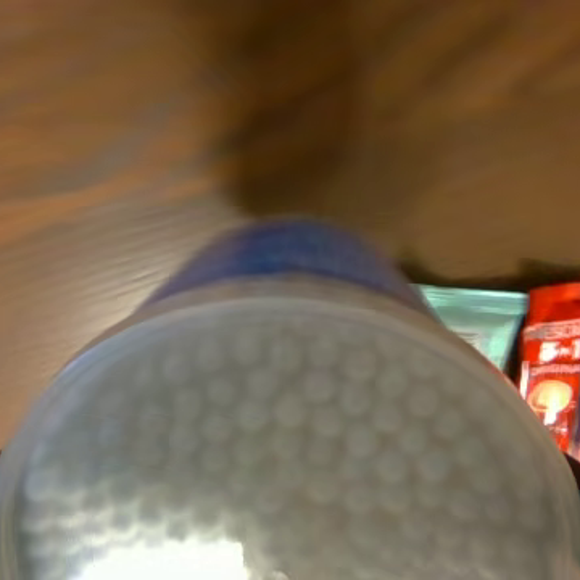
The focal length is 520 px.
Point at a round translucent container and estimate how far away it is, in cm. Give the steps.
Pixel: (277, 435)
Opposite edges: (21, 427), (542, 427)
Size in pixels = 542 - 21 = 521 px
True size: about 6.9 cm
Distance = focal length * true size / size in pixels = 520 * 6.9 / 521 = 6.9 cm
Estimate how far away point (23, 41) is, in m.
0.181
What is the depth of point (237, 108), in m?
0.189
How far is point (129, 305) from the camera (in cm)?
21.5
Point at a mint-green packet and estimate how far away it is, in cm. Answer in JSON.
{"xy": [482, 314], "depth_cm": 21.4}
